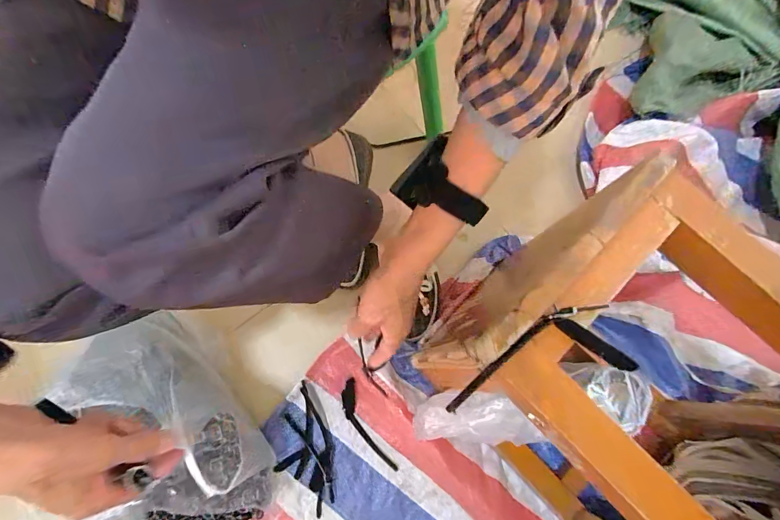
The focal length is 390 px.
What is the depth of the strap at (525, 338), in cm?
26.3
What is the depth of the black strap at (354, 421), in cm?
54.9
